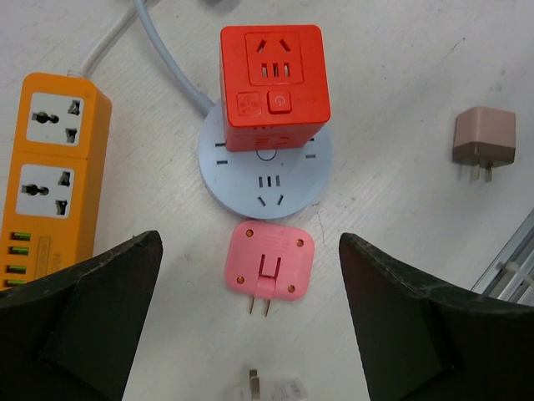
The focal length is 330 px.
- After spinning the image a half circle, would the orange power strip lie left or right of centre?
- Right
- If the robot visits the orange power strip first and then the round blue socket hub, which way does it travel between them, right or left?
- Right
